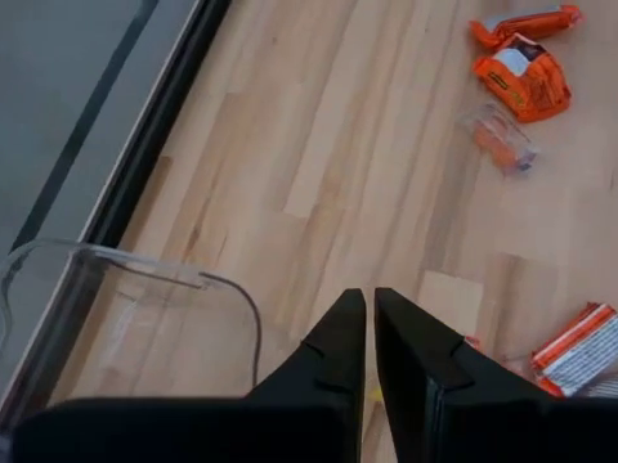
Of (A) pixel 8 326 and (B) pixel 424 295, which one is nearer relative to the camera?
(B) pixel 424 295

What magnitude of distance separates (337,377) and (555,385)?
0.24 m

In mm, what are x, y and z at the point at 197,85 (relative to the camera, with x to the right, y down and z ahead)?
(-107, -140, 405)

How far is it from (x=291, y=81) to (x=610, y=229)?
0.28 m

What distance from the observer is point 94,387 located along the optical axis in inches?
12.73

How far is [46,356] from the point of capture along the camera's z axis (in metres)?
0.32

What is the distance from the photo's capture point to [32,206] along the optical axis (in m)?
1.51

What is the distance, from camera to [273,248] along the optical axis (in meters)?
0.33

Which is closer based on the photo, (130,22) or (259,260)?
(259,260)

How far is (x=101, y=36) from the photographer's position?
1.74m

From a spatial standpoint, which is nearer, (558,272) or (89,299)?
(558,272)

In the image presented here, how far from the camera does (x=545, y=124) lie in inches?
12.54

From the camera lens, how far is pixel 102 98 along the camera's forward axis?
1.62 m

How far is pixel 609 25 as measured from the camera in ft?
1.10

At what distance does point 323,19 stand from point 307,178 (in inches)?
6.64

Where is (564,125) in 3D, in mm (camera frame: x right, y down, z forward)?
(199, -83, 315)

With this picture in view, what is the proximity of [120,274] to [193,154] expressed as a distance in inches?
4.75
